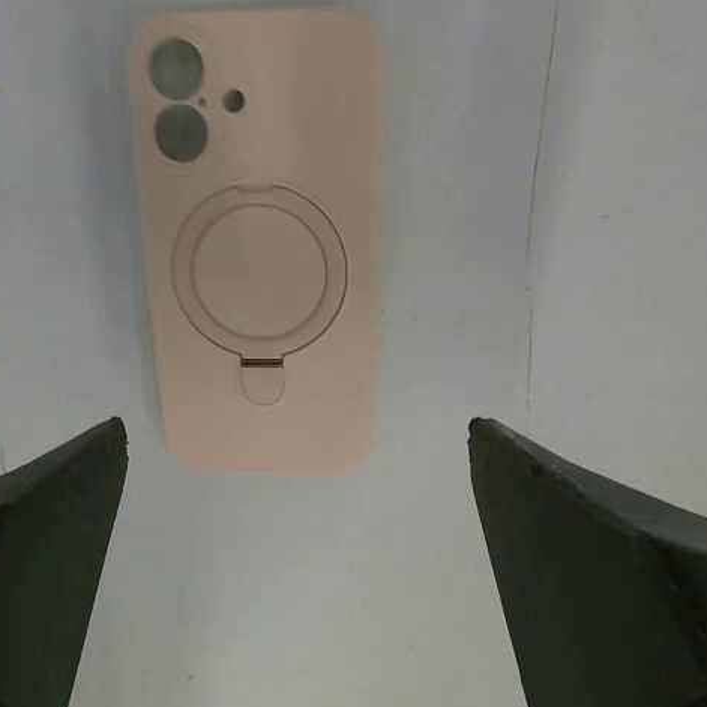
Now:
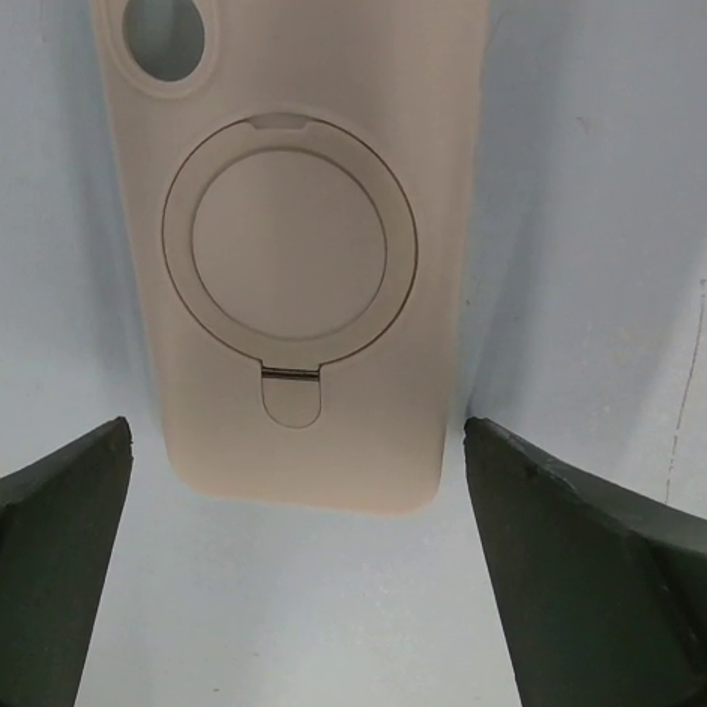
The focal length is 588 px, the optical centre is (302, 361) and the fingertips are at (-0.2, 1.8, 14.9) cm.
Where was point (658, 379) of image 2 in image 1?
[510, 358]
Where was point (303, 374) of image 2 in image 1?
[271, 362]
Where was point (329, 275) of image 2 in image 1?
[289, 289]
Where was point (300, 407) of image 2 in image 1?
[269, 388]
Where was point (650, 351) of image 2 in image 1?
[501, 340]
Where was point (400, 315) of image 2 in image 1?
[337, 315]
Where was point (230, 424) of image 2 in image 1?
[215, 406]
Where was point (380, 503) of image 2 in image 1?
[330, 463]
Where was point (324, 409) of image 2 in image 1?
[287, 388]
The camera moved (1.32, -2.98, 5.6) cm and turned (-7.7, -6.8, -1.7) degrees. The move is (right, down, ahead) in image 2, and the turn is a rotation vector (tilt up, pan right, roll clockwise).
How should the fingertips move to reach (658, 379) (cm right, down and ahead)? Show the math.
Same point in image 1: (510, 358)
Lens distortion: small
Without the rotation = (510, 358) rotated by (7.7, 6.8, 1.7) degrees = (596, 284)
Parallax in y = 284 − 379 = -95 px
Pixels from centre = 284 − 361 = -77 px
Depth = (focal length × move down − pixels from centre × move ahead) ÷ parallax = (588 × (-2.98) − (-77) × 5.6) ÷ (-95) = (-1752.24 − (-431.2)) ÷ (-95) = -1321.04 ÷ (-95) = 13.9 cm
Right of the camera = (x − centre x) × depth ÷ focal length = (658 − 302) × 13.9 ÷ 588 = 8.4 cm
Down from the camera = (y − centre y) × depth ÷ focal length = (379 − 361) × 13.9 ÷ 588 = 0.4 cm
Offset = (right, down, depth) − fingertips = (8.4, 0.4, 13.9) − (-0.2, 1.8, 14.9) = (8.6, -1.4, -1.0) cm
Would the fingertips close on that exact spot? no
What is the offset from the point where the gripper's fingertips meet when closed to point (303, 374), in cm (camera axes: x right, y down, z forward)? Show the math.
Same point in image 1: (271, 362)
Lens distortion: small
Without the rotation = (271, 362) rotated by (7.7, 6.8, 1.7) degrees = (342, 283)
Parallax in y = 283 − 374 = -91 px
Pixels from centre = 283 − 361 = -78 px
Depth = (focal length × move down − pixels from centre × move ahead) ÷ parallax = (588 × (-2.98) − (-78) × 5.6) ÷ (-91) = (-1752.24 − (-436.8)) ÷ (-91) = -1315.44 ÷ (-91) = 14.5 cm
Right of the camera = (x − centre x) × depth ÷ focal length = (303 − 302) × 14.5 ÷ 588 = 0.0 cm
Down from the camera = (y − centre y) × depth ÷ focal length = (374 − 361) × 14.5 ÷ 588 = 0.3 cm
Offset = (right, down, depth) − fingertips = (0.0, 0.3, 14.5) − (-0.2, 1.8, 14.9) = (0.2, -1.5, -0.4) cm
Would the fingertips close on that exact spot? maybe
